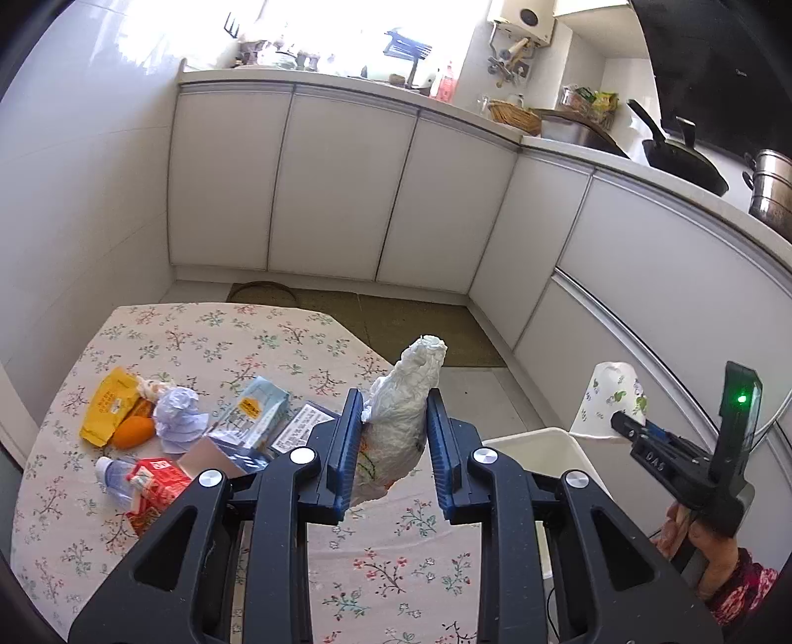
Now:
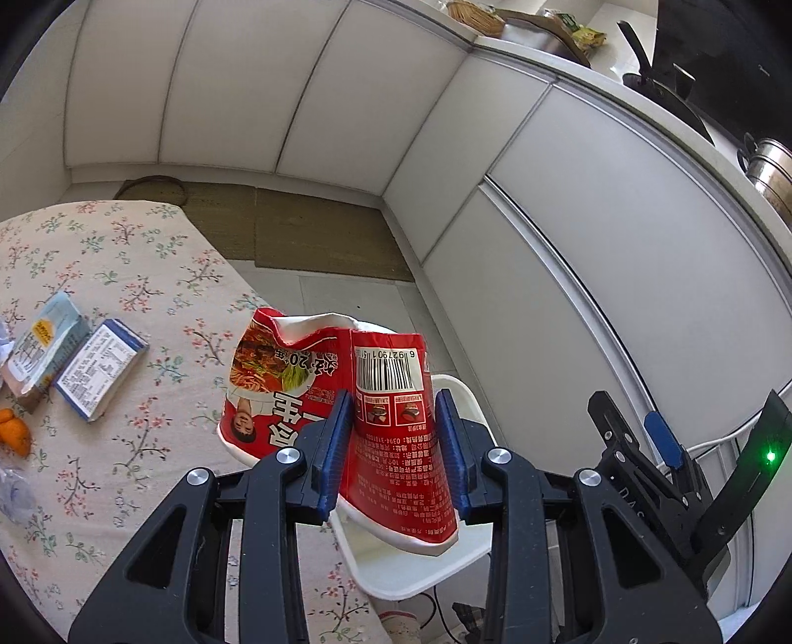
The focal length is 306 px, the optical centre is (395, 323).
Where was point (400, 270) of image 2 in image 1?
[493, 358]
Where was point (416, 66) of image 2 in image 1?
[480, 174]
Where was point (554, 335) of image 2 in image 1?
hidden
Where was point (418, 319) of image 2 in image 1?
[514, 396]
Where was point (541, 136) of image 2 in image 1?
[593, 225]
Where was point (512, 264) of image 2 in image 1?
[588, 338]
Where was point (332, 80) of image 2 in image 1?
[415, 196]
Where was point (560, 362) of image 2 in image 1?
hidden
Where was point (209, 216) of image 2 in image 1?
hidden
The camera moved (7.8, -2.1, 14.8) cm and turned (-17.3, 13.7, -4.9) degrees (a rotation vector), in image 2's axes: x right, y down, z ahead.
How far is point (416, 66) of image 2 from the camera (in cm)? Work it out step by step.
Same point in image 1: (480, 174)
Lens distortion: too large to triangulate
Depth by eye ≈ 65.8 cm
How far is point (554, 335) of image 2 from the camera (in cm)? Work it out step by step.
Same point in image 1: hidden, so can't triangulate
Depth by eye ≈ 50.4 cm
